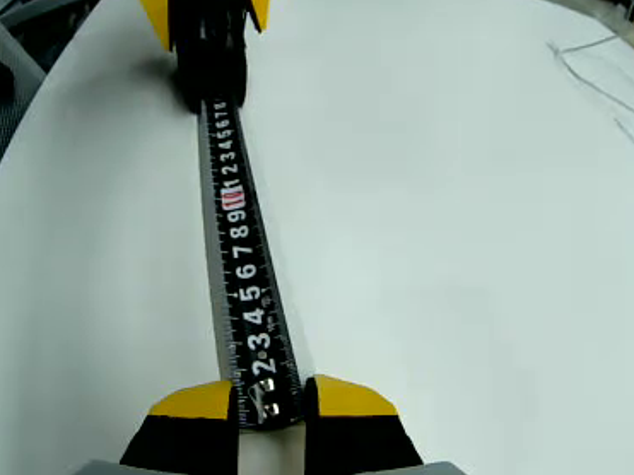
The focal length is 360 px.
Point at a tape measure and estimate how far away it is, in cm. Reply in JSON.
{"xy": [248, 316], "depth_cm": 13.4}
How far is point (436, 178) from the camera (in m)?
0.19
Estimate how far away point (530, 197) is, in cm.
18.1
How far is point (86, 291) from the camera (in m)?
0.15
